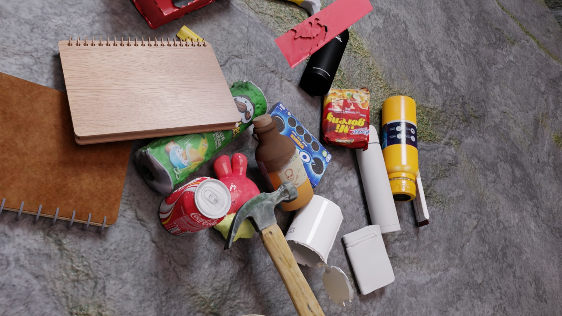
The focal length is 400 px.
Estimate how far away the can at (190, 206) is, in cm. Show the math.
Edges: (162, 225), (228, 189)
Real size across the view ≈ 9.9 cm
Apparent size = √((228 − 162)² + (225 − 189)²) = 75 px
Depth = focal length × real size / apparent size = 400 × 9.9 / 75 = 52.8 cm
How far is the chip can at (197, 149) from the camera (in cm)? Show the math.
Edges: (142, 178), (263, 93)
Real size across the view ≈ 22.0 cm
Apparent size = √((263 − 142)² + (178 − 93)²) = 148 px
Depth = focal length × real size / apparent size = 400 × 22.0 / 148 = 59.5 cm
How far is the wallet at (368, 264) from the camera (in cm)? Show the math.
Edges: (358, 229), (379, 288)
Real size across the view ≈ 11.8 cm
Apparent size = √((379 − 358)² + (288 − 229)²) = 63 px
Depth = focal length × real size / apparent size = 400 × 11.8 / 63 = 74.9 cm
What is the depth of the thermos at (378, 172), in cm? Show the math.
Edges: (369, 125), (395, 231)
Real size across the view ≈ 22.2 cm
Apparent size = √((395 − 369)² + (231 − 125)²) = 109 px
Depth = focal length × real size / apparent size = 400 × 22.2 / 109 = 81.5 cm
